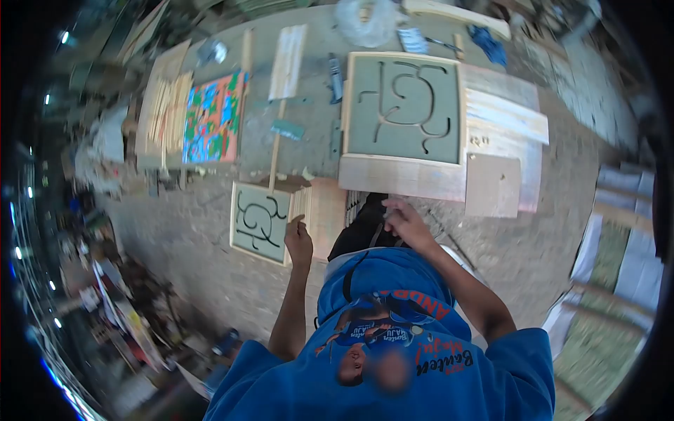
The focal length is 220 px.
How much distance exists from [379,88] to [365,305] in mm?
492

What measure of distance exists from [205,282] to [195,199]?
82.8 cm

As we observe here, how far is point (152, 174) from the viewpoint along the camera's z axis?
109.2 cm

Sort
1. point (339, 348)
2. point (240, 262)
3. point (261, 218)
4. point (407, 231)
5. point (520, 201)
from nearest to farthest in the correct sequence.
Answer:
point (339, 348), point (407, 231), point (520, 201), point (261, 218), point (240, 262)

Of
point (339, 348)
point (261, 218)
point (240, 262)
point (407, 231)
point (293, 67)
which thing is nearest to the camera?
point (339, 348)

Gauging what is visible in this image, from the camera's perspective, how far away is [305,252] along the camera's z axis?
0.508 metres

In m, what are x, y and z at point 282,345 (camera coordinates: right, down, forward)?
(-0.121, 0.280, 0.368)

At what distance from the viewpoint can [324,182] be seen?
3.080 feet

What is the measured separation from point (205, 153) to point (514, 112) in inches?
37.49

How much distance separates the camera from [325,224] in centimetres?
99.3

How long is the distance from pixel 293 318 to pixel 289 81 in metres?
0.614

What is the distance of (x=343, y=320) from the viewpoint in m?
0.278

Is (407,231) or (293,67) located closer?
(407,231)

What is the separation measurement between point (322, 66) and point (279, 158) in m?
0.296

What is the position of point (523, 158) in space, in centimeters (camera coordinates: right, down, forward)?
(50.3, -14.3, 42.7)

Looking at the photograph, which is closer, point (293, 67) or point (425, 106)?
point (425, 106)

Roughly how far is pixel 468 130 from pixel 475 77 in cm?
15.8

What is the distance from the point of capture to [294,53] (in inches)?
19.96

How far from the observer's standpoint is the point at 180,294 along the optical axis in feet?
5.896

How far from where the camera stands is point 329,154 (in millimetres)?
556

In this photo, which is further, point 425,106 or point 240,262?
point 240,262

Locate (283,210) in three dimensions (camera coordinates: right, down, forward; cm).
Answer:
(-21.8, 0.1, 78.9)

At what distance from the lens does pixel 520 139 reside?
1.360 feet
